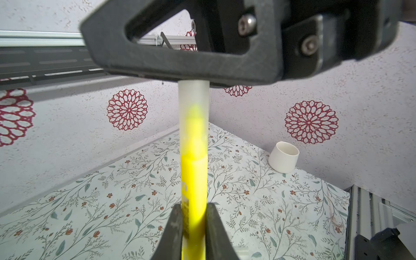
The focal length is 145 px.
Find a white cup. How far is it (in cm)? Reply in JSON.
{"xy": [283, 157], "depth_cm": 54.8}
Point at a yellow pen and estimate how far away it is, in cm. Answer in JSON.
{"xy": [194, 179], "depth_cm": 7.7}
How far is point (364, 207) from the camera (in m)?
0.472
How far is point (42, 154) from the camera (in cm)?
46.3
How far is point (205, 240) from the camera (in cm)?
8.1
